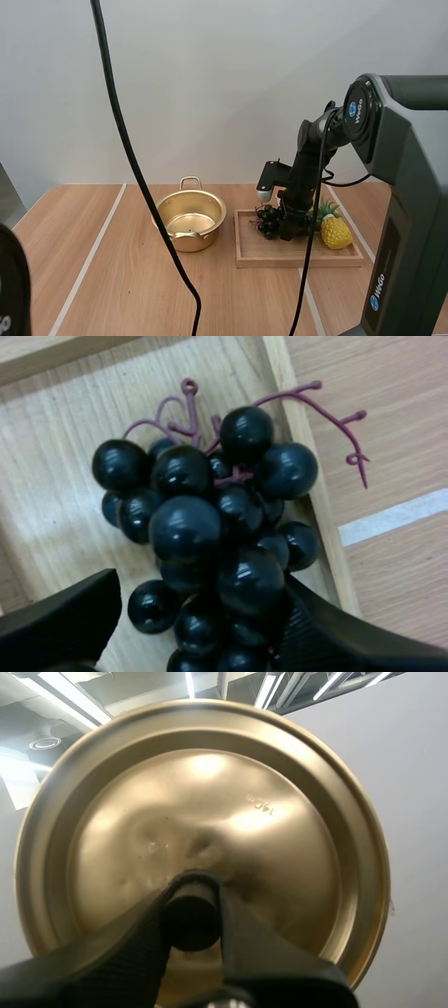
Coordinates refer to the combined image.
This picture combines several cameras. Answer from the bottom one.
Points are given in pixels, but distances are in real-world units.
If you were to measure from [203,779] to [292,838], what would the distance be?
5.3cm

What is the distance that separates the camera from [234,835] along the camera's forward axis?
13.6cm

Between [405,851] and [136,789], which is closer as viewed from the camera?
[136,789]

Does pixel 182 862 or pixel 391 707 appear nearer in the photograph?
pixel 182 862

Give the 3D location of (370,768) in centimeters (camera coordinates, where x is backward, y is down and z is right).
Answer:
(-40.1, -10.5, 21.0)

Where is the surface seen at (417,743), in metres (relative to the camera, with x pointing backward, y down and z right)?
(-0.398, -0.141, 0.279)

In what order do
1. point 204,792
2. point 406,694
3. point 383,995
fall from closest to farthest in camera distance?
1. point 204,792
2. point 406,694
3. point 383,995

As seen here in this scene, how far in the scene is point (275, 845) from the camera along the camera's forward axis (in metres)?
0.14

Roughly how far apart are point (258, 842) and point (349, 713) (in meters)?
0.35

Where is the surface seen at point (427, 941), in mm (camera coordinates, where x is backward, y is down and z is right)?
(-443, 168, 326)

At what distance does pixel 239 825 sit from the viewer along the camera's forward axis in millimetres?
136

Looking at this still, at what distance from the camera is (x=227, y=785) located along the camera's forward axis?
0.14 meters

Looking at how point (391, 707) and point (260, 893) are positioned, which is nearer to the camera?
point (260, 893)

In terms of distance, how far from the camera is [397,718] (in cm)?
39.2

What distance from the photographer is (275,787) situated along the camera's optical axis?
0.14 meters

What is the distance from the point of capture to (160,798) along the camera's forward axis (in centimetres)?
13.6

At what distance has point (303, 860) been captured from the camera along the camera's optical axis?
0.446 feet

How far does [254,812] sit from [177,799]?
0.04 meters

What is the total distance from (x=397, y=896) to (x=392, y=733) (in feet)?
0.83

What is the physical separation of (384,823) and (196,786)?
1.237 feet

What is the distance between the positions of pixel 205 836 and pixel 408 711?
41.6cm

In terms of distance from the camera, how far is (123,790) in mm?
137

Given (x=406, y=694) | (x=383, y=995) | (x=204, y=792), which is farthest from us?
(x=383, y=995)
